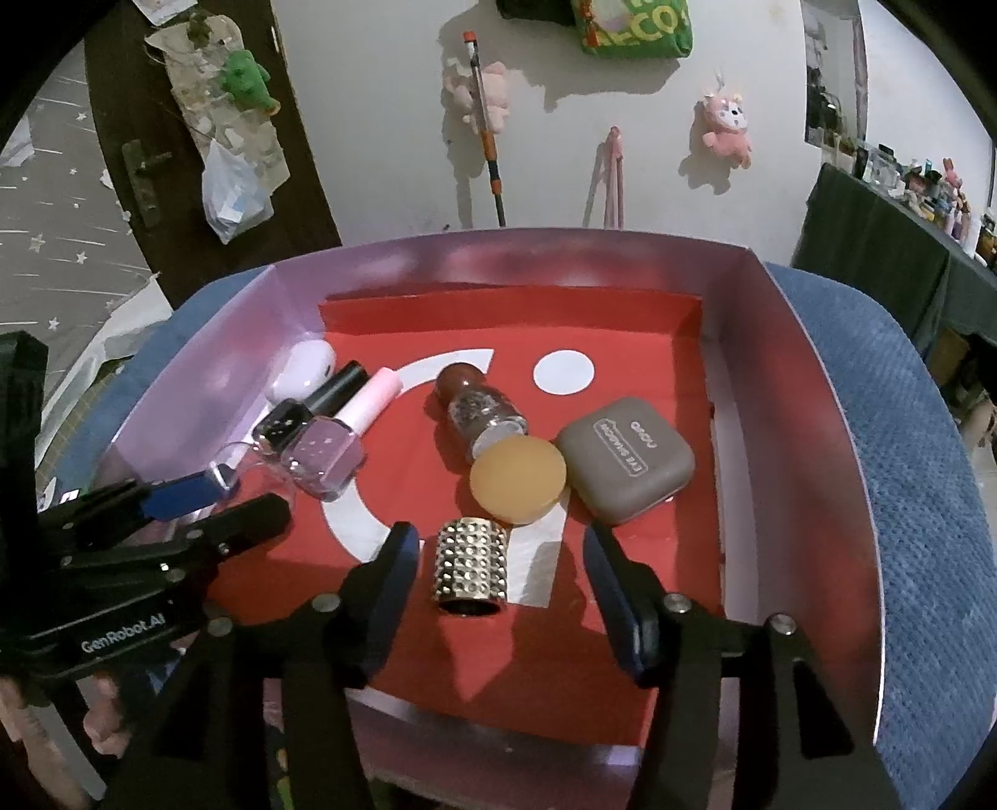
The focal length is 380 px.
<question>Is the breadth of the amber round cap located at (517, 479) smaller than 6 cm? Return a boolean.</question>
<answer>True</answer>
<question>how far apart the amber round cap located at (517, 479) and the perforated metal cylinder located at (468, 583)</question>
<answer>4.6 cm.</answer>
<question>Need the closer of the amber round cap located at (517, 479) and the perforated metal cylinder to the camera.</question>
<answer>The perforated metal cylinder.</answer>
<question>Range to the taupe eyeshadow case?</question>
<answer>14.0 cm.</answer>
